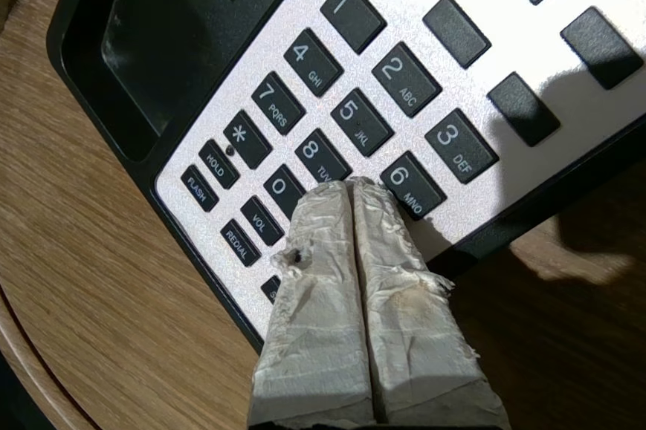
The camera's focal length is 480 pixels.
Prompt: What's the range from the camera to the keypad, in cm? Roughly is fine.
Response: 11 cm

